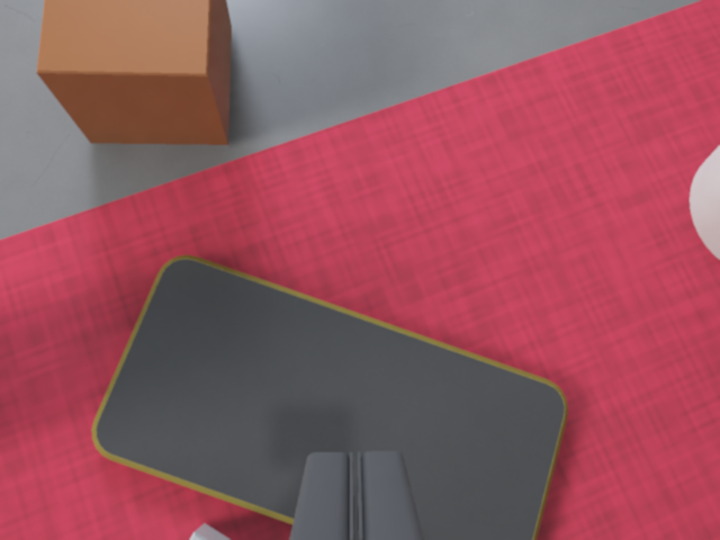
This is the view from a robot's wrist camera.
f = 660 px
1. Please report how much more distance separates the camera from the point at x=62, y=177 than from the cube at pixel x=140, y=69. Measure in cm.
About 4.3cm
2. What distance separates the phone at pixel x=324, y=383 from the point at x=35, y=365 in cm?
About 10.1cm
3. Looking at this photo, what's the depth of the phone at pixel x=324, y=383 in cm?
About 22.5cm
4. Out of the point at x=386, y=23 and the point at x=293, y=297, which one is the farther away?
The point at x=386, y=23
